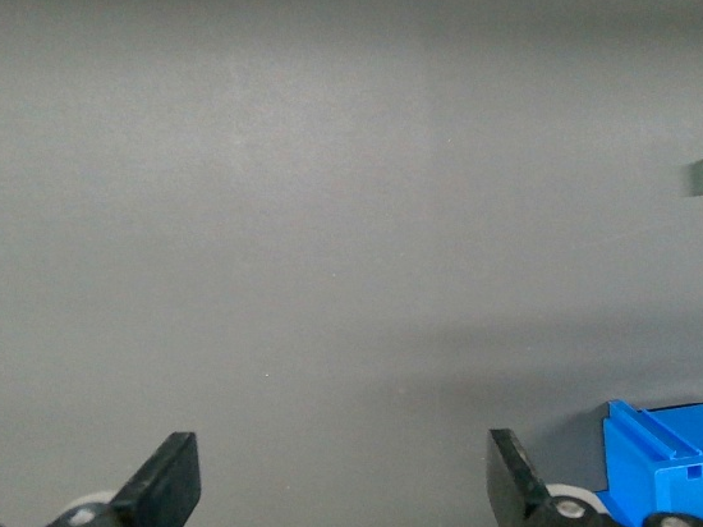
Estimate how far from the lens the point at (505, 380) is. From where the picture was taken, the point at (505, 380) is about 57.2 cm away.
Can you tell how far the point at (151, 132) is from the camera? The depth of the point at (151, 132) is 55.9 cm.
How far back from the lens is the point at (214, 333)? The estimated depth of the point at (214, 333) from the camera is 58.3 cm.
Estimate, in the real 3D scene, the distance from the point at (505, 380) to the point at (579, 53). Going straight from the point at (505, 380) to the point at (579, 53) covers 37.3 cm.
